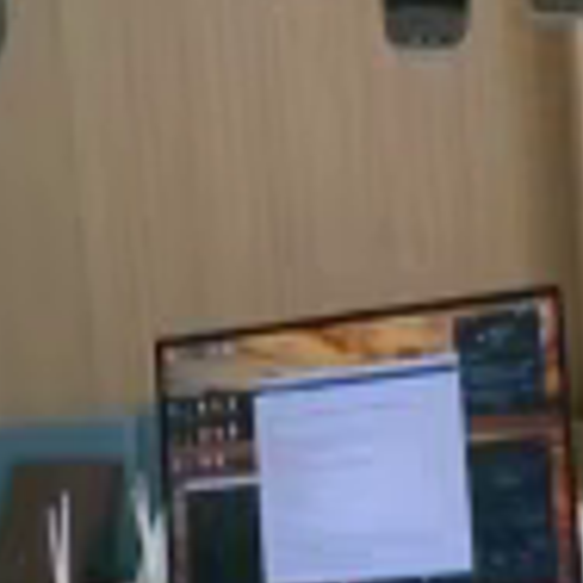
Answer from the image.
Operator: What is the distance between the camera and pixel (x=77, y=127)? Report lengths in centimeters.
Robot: That's 277.3 centimeters.
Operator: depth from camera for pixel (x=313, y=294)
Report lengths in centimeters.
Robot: That's 272.0 centimeters.
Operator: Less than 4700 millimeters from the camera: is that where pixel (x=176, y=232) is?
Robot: yes
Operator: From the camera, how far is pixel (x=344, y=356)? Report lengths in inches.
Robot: Depth: 42.9 inches.
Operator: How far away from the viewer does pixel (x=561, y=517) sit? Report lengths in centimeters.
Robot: Estimated at 100.6 centimeters.
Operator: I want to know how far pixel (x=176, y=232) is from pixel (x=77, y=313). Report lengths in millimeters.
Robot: About 372 millimeters, straight-line.
